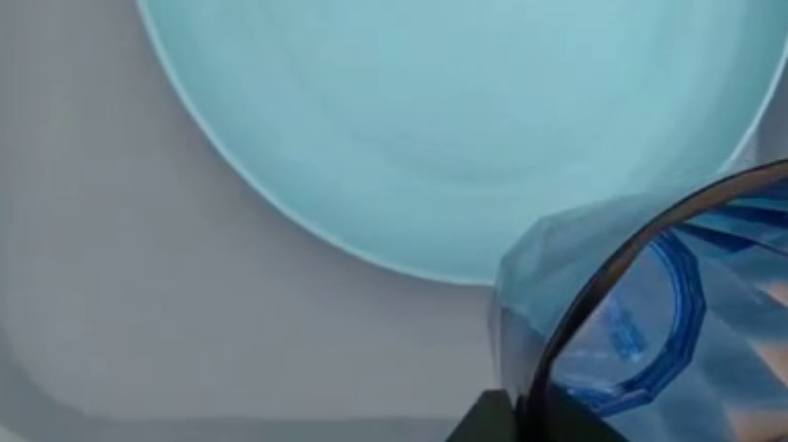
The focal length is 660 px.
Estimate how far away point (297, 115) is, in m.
0.25
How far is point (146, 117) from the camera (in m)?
0.25
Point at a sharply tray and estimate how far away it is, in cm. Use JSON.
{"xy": [160, 346], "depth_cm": 26.1}
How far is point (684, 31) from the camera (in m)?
0.28
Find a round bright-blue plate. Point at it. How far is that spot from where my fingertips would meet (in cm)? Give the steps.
Where the fingertips would meet: pixel (511, 413), depth ≈ 10.9 cm
Round bright-blue plate: pixel (447, 82), depth ≈ 26.4 cm
Ahead = object depth - fingertip depth = 26.4 - 10.9 = 15.5 cm
Right of the fingertips ≈ -1.0 cm
Down from the fingertips ≈ -10.6 cm
Total distance = √(ahead² + right² + down²) = √(15.5² + (-1.0)² + (-10.6)²) = 18.8 cm
